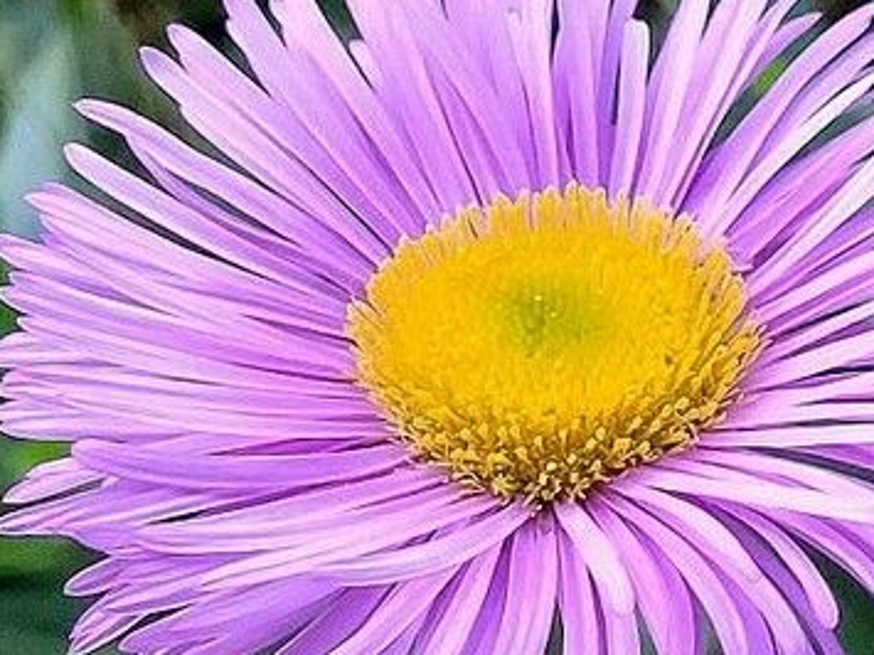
Determine the physical width of the yellow disc floret seen at 552,338. Use centimeters. Digits only.
1.6

